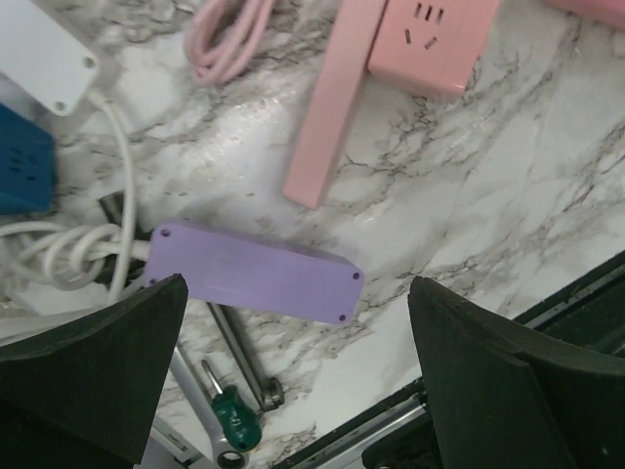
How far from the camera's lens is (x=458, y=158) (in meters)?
0.305

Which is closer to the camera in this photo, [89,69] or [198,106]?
[89,69]

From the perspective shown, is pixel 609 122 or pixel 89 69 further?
pixel 609 122

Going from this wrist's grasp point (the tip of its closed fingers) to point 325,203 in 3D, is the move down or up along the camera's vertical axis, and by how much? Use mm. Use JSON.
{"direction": "up", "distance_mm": 48}

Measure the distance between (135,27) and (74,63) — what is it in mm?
50

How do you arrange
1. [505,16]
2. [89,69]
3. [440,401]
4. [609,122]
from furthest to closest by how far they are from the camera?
[609,122], [505,16], [89,69], [440,401]

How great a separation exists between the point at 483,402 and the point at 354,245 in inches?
9.55

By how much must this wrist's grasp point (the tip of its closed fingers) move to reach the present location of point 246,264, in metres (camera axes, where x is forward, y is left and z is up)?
(0.127, 0.043, 0.001)

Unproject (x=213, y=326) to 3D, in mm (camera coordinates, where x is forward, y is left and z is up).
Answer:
(347, 93, -80)

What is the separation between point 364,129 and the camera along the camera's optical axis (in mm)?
295

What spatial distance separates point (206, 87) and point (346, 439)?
1.181 ft

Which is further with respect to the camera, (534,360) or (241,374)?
(241,374)

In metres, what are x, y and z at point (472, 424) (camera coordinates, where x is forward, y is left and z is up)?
(0.092, -0.038, -0.045)

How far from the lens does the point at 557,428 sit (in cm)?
6.2

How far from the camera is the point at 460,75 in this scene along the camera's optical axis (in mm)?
218

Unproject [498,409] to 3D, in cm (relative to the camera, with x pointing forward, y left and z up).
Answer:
(7.9, -3.8, -3.6)

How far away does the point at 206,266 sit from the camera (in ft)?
0.883

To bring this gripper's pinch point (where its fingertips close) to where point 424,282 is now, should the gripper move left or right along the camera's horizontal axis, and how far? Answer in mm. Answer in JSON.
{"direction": "right", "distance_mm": 44}

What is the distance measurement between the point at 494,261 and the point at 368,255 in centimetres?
11.2

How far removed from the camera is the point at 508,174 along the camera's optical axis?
1.016ft

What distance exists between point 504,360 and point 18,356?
0.319 feet

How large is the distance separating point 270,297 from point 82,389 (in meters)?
0.205

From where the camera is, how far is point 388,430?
1.296 ft

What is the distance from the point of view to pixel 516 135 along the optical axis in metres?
0.300

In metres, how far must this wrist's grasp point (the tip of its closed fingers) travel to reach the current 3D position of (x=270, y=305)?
0.145

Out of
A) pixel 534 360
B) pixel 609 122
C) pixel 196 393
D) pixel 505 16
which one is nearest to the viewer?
pixel 534 360

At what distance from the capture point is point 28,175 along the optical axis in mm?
259
